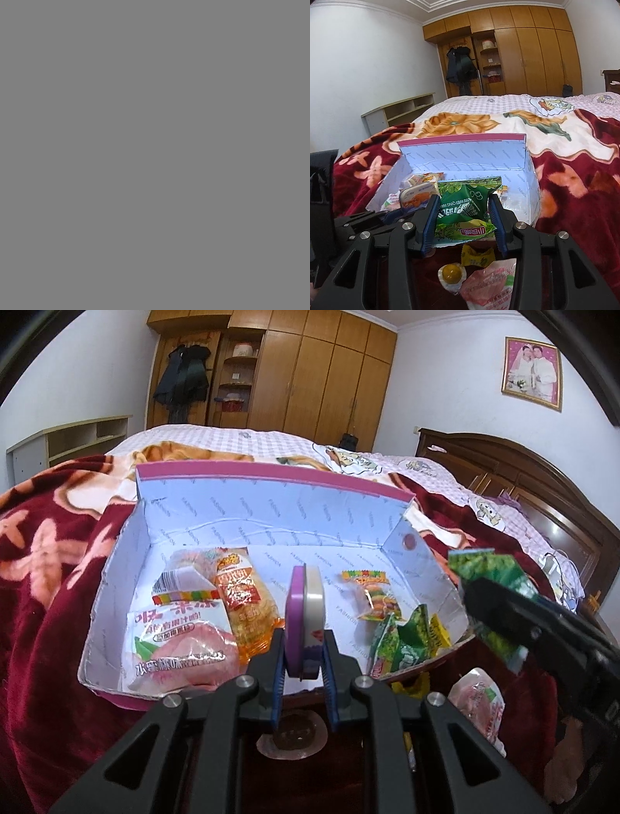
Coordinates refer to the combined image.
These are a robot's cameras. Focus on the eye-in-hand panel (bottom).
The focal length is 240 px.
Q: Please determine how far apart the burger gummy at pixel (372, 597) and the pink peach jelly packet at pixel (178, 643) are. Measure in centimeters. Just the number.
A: 15.5
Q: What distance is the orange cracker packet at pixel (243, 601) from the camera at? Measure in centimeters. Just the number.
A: 16.5
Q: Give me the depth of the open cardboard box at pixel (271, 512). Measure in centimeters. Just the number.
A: 22.0
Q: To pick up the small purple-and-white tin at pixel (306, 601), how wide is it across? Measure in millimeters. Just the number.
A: 15
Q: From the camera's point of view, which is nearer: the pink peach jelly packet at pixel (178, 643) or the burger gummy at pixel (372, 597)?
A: pink peach jelly packet
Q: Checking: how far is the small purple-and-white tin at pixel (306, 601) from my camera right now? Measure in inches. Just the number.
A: 3.6
